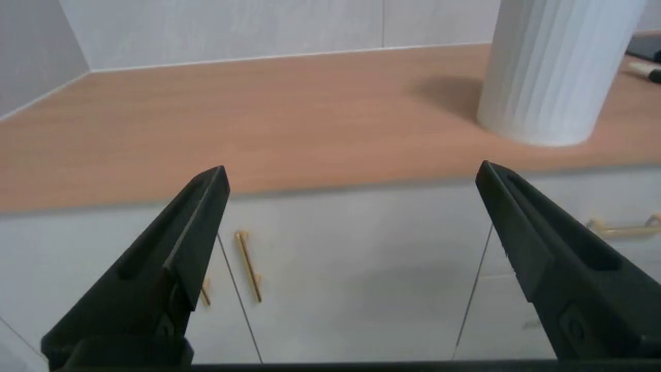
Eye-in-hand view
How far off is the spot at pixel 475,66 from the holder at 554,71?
Approx. 38.4 centimetres.

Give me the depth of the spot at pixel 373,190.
Approx. 43.6 centimetres.

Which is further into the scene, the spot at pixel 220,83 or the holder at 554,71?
The spot at pixel 220,83.

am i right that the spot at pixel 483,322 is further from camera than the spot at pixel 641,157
Yes.

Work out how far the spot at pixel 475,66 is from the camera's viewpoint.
Approx. 74.9 centimetres.

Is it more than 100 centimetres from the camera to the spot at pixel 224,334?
No.

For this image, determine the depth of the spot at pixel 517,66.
Approx. 41.8 centimetres.

